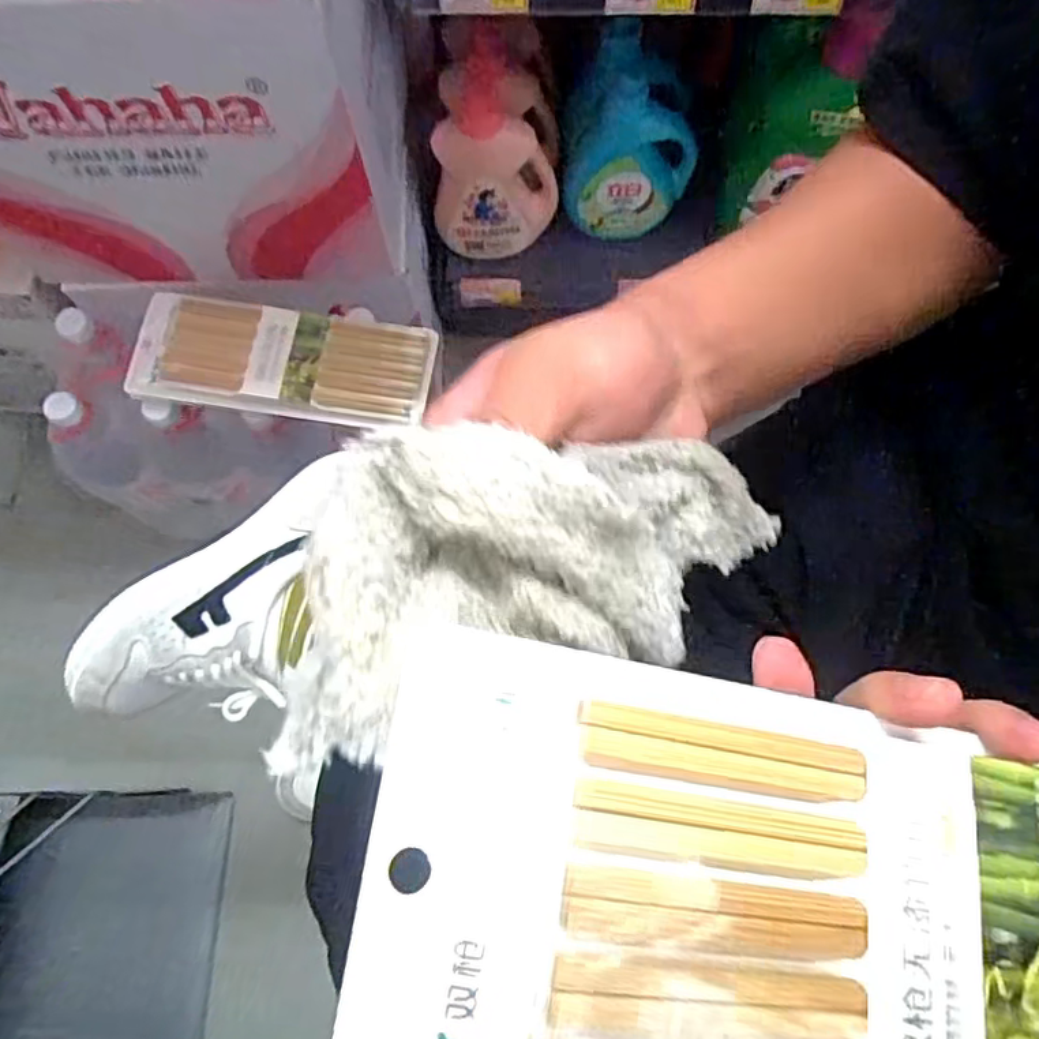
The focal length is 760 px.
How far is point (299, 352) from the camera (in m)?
0.706
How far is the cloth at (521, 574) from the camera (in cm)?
23.0
